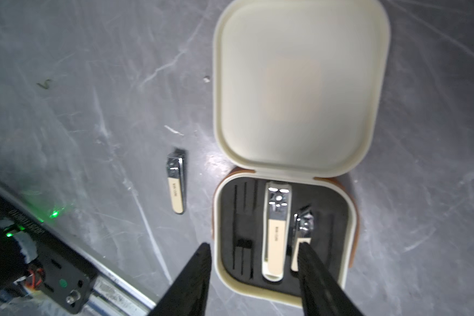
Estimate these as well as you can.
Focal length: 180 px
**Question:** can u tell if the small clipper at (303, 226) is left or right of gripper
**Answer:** right

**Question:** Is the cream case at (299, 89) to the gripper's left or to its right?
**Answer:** right

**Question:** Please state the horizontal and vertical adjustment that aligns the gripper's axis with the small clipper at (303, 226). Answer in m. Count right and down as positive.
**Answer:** [0.046, 0.025]

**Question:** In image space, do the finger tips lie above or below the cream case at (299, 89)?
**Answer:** below

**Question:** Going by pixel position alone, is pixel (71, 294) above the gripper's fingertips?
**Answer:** no

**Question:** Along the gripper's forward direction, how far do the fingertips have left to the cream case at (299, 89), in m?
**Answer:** 0.077

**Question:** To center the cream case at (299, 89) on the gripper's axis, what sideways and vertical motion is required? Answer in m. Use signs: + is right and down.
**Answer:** [0.040, -0.066]

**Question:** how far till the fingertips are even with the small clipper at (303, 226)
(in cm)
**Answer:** 4.0

